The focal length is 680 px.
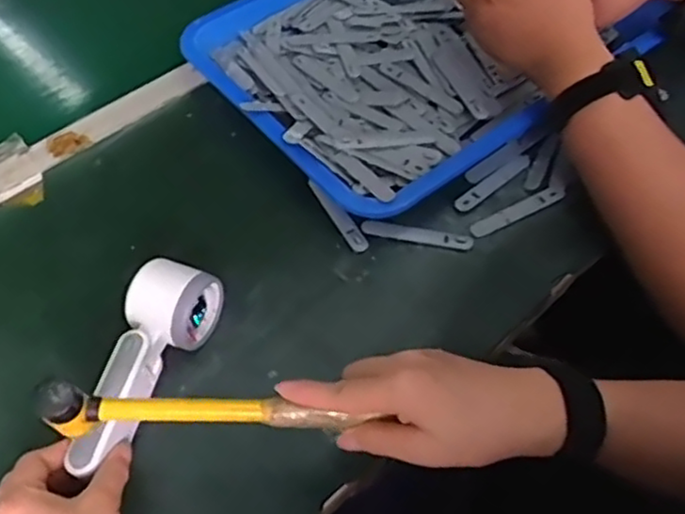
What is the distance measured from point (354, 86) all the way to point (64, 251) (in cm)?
31.5

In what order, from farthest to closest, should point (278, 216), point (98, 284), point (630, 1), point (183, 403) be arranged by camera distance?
point (630, 1) → point (278, 216) → point (98, 284) → point (183, 403)

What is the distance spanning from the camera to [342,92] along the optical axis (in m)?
0.669

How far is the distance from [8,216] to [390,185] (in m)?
0.339

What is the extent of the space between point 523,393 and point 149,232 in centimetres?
35.4

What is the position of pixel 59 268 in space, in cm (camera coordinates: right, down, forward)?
(-23.6, 1.0, 57.0)

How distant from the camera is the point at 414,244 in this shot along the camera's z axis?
1.945ft

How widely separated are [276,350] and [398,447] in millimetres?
168

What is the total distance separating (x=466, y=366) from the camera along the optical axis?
1.344 ft

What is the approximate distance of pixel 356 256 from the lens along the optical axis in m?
0.581

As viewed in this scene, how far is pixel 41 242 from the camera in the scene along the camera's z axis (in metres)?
0.587

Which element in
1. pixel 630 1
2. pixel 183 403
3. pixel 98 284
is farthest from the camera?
pixel 630 1

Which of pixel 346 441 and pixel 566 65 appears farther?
pixel 566 65

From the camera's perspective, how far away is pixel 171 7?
1551mm

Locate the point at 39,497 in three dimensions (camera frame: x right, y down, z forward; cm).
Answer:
(-17.7, 14.0, 39.8)

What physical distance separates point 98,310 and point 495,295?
1.045 feet

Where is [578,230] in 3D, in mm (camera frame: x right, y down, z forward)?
(206, -23, 598)

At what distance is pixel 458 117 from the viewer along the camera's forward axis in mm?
655

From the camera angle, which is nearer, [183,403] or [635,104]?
[183,403]

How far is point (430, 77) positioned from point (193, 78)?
244 mm

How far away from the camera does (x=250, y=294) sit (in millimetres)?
572

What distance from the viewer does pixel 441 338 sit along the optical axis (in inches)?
21.10

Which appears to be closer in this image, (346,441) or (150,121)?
(346,441)
